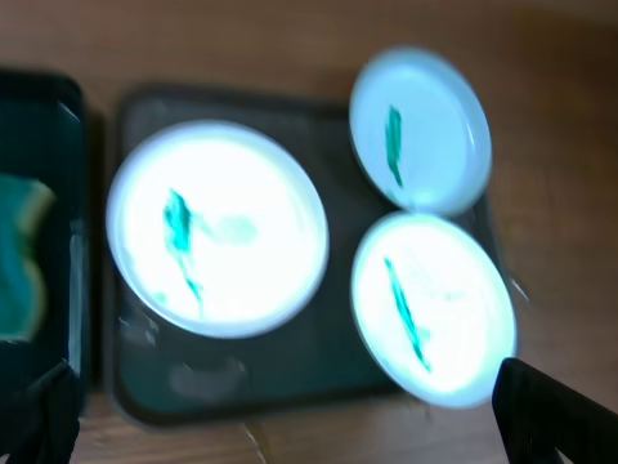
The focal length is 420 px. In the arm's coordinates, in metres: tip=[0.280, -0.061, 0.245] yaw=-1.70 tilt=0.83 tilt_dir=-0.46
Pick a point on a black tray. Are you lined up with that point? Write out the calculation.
Black tray: pixel (184, 378)
Going straight down, the gripper lands at: (174, 373)
Gap right in the picture ≈ 0.009 m
Gap up in the picture ≈ -0.004 m
Picture right, in the arm's axes = (cos(yaw), sin(yaw)) = (cos(-1.70), sin(-1.70)) = (-0.129, -0.992)
Picture up, in the arm's axes = (-sin(yaw), cos(yaw)) = (0.992, -0.129)
Move = gap right × picture right + gap up × picture up = 0.009 × (-0.129, -0.992) + (-0.004) × (0.992, -0.129) = (-0.005, -0.008) m
New position = tip + move = (0.280, -0.061) + (-0.005, -0.008) = (0.275, -0.069) m
Length of the move = √((-0.005)² + (-0.008)²) = 0.009 m
Lined up (within 0.02 m)? 0.009 < 0.02, so yes
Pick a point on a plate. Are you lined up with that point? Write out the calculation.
Plate: pixel (215, 217)
Going straight down, the gripper lands at: (174, 373)
Gap right in the picture ≈ 0.024 m
Gap up in the picture ≈ 0.131 m
Picture right, in the arm's axes = (cos(yaw), sin(yaw)) = (cos(-1.70), sin(-1.70)) = (-0.129, -0.992)
Picture up, in the arm's axes = (-sin(yaw), cos(yaw)) = (0.992, -0.129)
Move = gap right × picture right + gap up × picture up = 0.024 × (-0.129, -0.992) + 0.131 × (0.992, -0.129) = (0.127, -0.041) m
New position = tip + move = (0.280, -0.061) + (0.127, -0.041) = (0.407, -0.102) m
Length of the move = √(0.127² + (-0.041)²) = 0.133 m
Lined up (within 0.02 m)? 0.133 ≥ 0.02, so no
